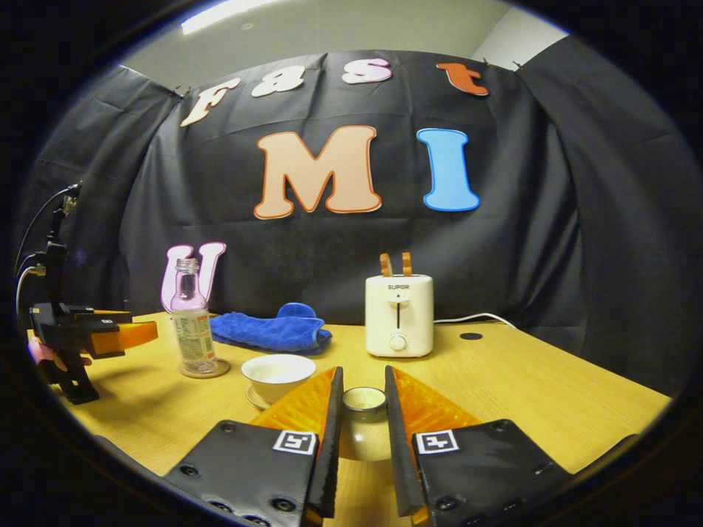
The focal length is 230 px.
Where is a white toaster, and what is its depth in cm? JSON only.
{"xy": [398, 307], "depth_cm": 40.6}
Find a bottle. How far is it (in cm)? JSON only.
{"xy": [187, 306], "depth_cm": 28.1}
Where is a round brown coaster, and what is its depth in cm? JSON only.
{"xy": [223, 368], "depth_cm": 31.1}
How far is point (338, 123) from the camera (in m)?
0.614
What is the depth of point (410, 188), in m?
0.623
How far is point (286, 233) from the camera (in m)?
0.668
